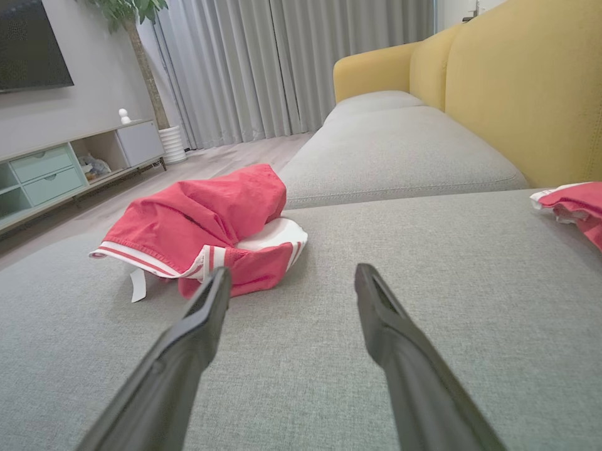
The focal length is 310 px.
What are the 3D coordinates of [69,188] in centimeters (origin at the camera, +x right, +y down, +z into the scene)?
(-162.0, -26.0, 209.8)

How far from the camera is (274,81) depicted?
3.70m

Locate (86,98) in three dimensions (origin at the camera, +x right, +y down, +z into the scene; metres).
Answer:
(-1.909, -1.140, 2.723)

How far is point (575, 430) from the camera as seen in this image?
5.80 inches

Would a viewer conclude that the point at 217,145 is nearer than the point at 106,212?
No

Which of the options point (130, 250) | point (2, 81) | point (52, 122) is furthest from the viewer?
point (52, 122)

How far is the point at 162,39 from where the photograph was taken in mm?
3723

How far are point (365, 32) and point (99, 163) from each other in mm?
2901

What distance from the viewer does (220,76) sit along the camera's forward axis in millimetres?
3779

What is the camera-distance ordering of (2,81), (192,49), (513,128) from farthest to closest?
1. (192,49)
2. (2,81)
3. (513,128)

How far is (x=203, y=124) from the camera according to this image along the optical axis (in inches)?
159.27

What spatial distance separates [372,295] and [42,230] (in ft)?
8.55

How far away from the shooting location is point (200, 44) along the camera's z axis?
12.073ft

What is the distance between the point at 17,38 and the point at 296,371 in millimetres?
3064

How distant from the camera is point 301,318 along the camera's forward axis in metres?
0.24

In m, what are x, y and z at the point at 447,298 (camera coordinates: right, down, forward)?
(0.115, 0.057, 0.241)

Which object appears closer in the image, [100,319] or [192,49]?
[100,319]

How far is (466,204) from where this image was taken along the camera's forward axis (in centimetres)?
40.7

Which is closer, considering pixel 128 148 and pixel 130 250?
pixel 130 250

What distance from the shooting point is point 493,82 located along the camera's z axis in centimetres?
89.3

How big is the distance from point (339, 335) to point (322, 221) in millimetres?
210

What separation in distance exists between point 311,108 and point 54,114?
251.9 cm

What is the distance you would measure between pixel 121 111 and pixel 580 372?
137.92 inches
